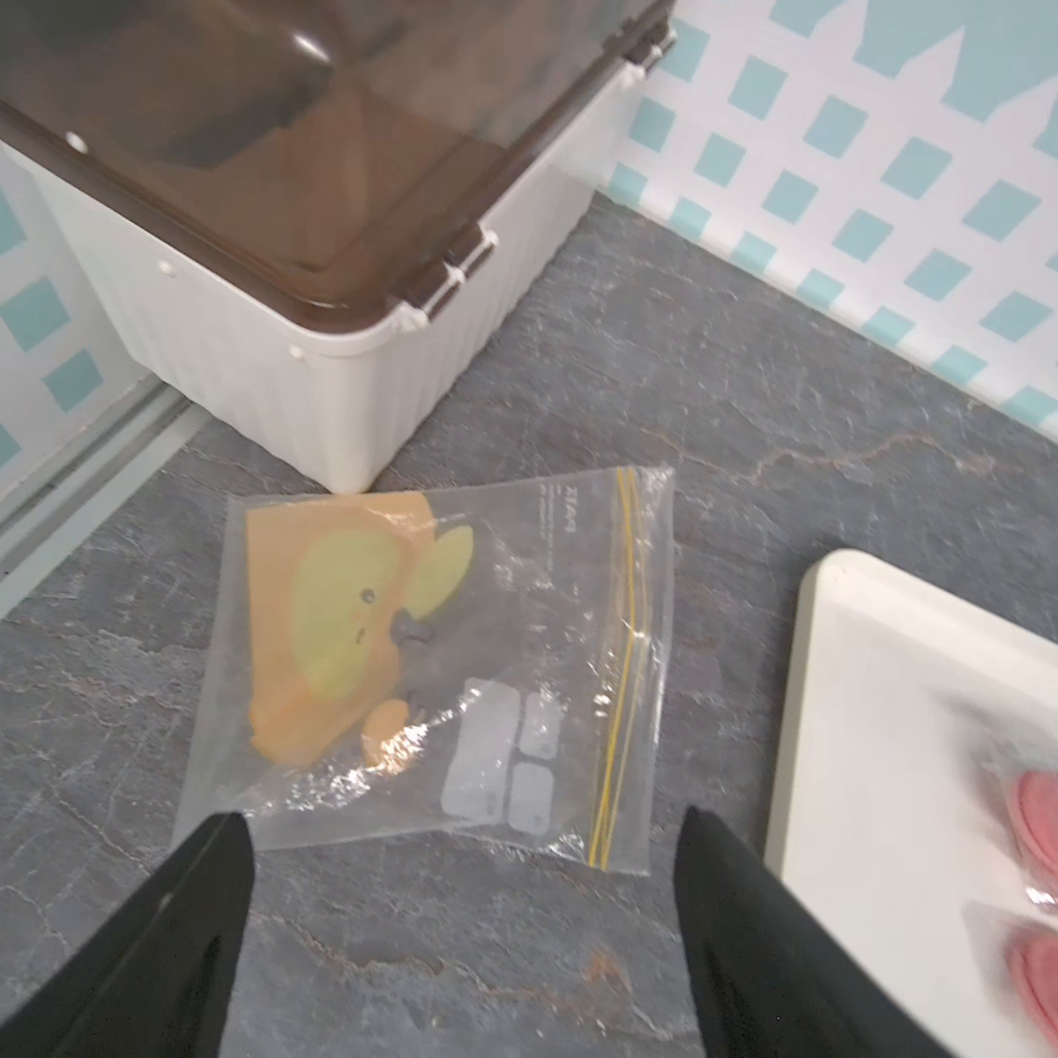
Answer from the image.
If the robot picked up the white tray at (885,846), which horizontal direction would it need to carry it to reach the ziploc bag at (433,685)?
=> Left
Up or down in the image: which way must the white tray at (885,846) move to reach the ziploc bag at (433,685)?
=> Up
